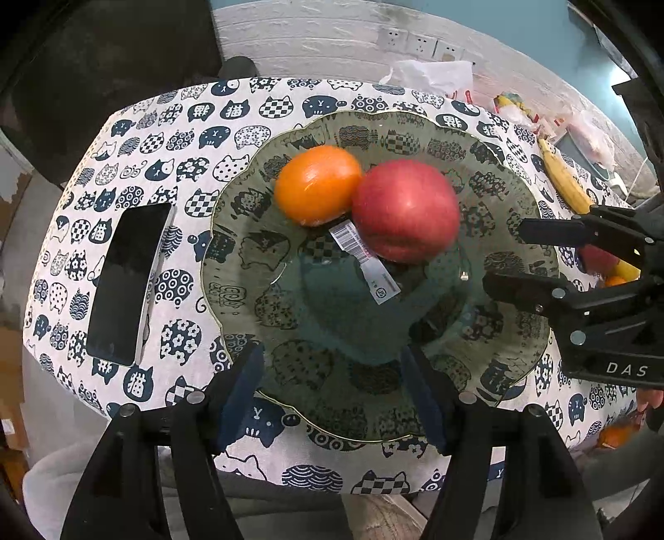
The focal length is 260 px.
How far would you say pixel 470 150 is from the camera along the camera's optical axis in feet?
0.57

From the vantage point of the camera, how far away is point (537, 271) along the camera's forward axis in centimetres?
15.9

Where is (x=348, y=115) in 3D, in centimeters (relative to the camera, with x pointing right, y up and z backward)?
(1.6, 14.2, -18.6)

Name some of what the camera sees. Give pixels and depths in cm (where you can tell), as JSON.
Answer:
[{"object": "dark phone", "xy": [126, 283], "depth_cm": 17.6}, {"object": "red apple", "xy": [407, 212], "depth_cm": 12.9}, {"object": "green glass plate", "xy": [233, 332]}]

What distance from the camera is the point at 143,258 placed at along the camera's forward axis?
18.6 centimetres

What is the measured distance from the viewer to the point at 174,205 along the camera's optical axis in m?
0.22

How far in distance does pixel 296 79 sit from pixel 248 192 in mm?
183

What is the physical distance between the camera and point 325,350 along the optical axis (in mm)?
172

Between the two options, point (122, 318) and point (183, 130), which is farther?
point (183, 130)

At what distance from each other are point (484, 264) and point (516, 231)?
4.5cm

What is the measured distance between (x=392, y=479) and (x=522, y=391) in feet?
0.39

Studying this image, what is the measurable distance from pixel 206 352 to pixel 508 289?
7.75 inches

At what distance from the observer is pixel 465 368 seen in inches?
6.29

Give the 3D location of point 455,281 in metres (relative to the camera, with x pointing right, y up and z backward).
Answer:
(0.098, -0.001, -0.185)

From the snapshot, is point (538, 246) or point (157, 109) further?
point (157, 109)

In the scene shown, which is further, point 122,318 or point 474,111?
point 474,111

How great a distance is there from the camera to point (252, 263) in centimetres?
19.3

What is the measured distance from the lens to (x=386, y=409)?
5.83 inches
